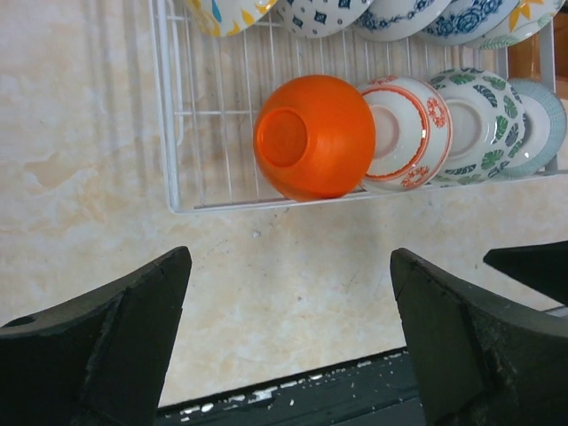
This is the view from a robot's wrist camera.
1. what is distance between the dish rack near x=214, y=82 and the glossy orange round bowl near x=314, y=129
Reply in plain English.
They're about 160 millimetres apart.
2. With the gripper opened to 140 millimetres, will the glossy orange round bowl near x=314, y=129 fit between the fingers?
yes
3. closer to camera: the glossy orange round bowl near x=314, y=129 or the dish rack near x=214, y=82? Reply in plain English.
The glossy orange round bowl, I think.
